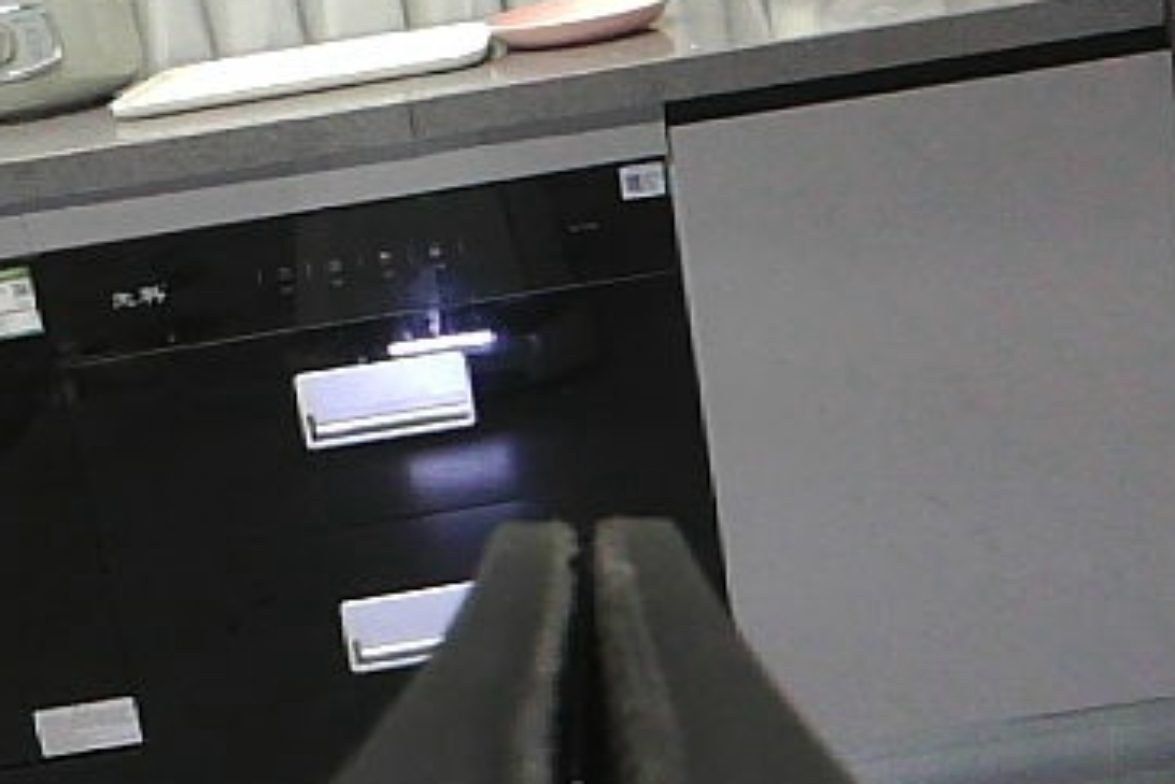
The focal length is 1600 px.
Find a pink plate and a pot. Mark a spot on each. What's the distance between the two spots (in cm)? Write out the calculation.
Pink plate: pixel (582, 17), depth ~ 168.0 cm
Pot: pixel (30, 46), depth ~ 163.1 cm
Gap in the image plane ~ 56.2 cm
Depth gap = 168.0 - 163.1 = 4.9 cm
Straight-line distance = sqrt(gap in the image plane**2 + depth gap**2) = sqrt(56.2**2 + 4.9**2) = 56.4 cm
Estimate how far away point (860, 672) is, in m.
1.610
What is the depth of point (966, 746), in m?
1.638
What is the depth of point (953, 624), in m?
1.599
